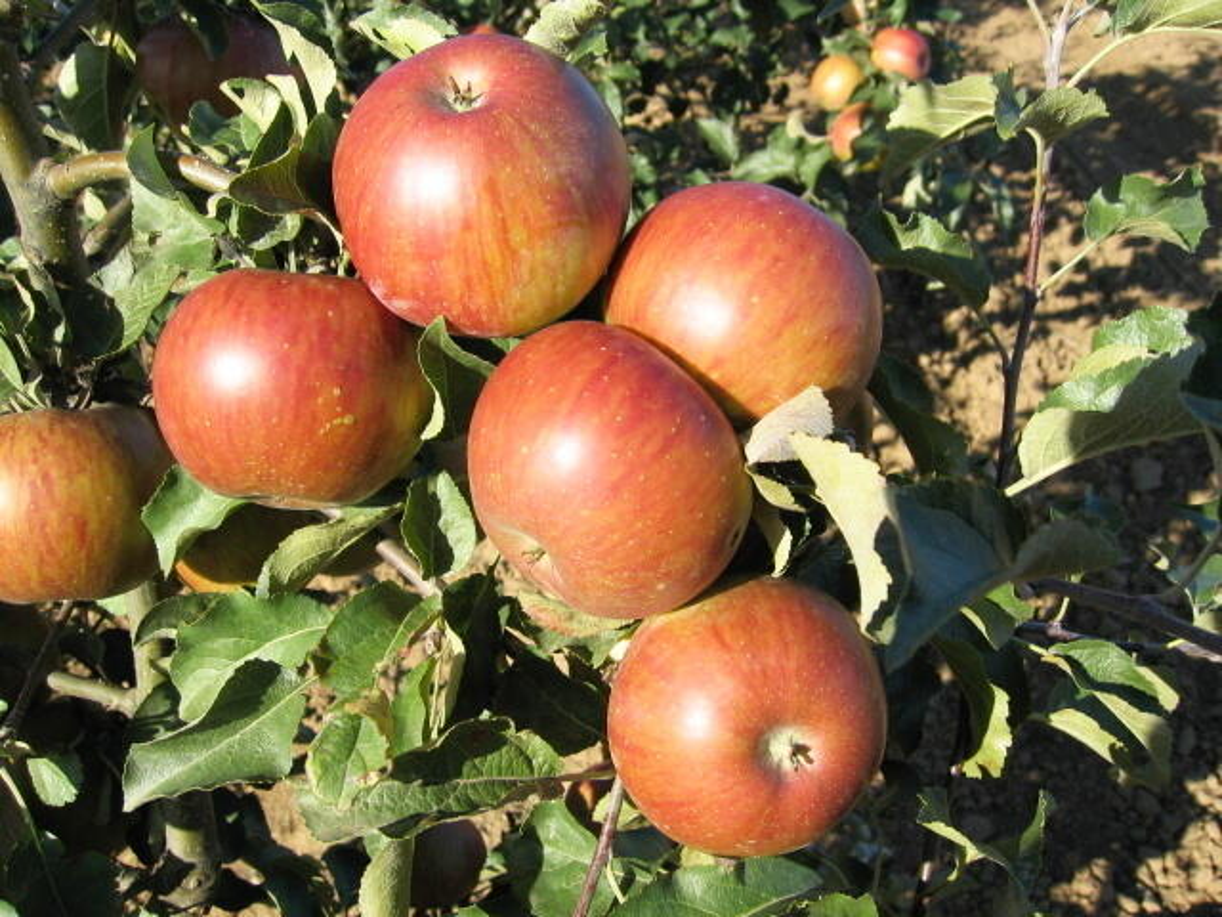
[request] How much more distant than the point at 541,73 is the point at 503,675?
(A) 4 centimetres
(B) 7 centimetres
[reply] (B) 7 centimetres
[request] Work out how far the leaf at pixel 440,782 is from the camera's viewpoint.
(A) 45 centimetres
(B) 85 centimetres
[reply] (A) 45 centimetres
[request] What's the range from the camera to the ripe red apple at pixel 480,184?
(A) 42 centimetres
(B) 29 centimetres
(C) 61 centimetres
(D) 20 centimetres
[reply] (A) 42 centimetres
[request] need distance the ripe red apple at pixel 480,184 to the leaf at pixel 440,782
(A) 7 centimetres
(B) 71 centimetres
(C) 34 centimetres
(D) 16 centimetres
[reply] (D) 16 centimetres
[request] How far are the point at 503,675 and the point at 222,300 from each other?
(A) 9 centimetres
(B) 6 centimetres
(C) 4 centimetres
(D) 14 centimetres
[reply] (D) 14 centimetres
[request] At what distance from the camera does the point at 222,300 appear?
(A) 45 centimetres
(B) 88 centimetres
[reply] (A) 45 centimetres
[request] Compute the depth of the point at 275,663 in camera coordinates.
(A) 74 centimetres
(B) 48 centimetres
[reply] (B) 48 centimetres
